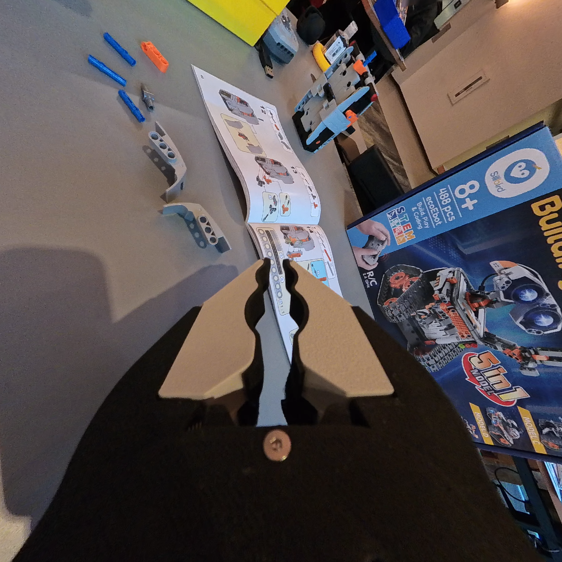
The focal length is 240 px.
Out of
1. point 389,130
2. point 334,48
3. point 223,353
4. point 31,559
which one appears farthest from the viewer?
point 389,130

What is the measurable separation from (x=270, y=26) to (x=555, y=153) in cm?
38.9

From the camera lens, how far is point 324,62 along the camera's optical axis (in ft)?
1.665

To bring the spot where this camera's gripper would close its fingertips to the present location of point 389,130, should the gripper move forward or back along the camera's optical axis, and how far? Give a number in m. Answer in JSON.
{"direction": "forward", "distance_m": 3.979}

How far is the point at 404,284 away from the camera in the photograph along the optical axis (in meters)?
0.321

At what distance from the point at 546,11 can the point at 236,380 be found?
8.497 meters

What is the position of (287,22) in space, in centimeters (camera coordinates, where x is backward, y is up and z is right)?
(-35.8, 39.2, 0.9)

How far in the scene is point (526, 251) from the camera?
23.5 cm

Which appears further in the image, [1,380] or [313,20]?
[313,20]

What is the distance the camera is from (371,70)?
7.307 ft

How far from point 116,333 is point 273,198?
18.5 cm

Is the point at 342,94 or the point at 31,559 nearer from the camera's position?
the point at 31,559

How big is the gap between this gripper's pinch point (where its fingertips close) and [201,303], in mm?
73

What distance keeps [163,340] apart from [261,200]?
18.8 cm

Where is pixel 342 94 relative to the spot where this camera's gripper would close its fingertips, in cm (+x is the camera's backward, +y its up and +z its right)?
(-14.8, 22.6, 8.0)

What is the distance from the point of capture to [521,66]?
481.1 centimetres

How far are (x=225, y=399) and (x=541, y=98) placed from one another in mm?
7902

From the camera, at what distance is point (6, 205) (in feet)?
0.408

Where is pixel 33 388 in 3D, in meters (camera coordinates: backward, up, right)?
(-0.112, -0.051, -0.118)

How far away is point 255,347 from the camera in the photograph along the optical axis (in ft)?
0.257

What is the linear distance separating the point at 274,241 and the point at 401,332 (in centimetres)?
22.7

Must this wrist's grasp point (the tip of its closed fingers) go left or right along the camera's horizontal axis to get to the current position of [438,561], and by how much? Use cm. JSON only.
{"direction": "right", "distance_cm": 2.6}

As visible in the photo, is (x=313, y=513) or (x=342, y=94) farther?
(x=342, y=94)

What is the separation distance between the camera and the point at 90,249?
5.65 inches

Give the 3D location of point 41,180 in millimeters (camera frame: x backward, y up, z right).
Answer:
(-137, 58, -139)

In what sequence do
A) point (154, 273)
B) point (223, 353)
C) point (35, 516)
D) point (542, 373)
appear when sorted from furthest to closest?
point (542, 373) > point (154, 273) > point (35, 516) > point (223, 353)

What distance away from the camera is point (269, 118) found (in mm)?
319
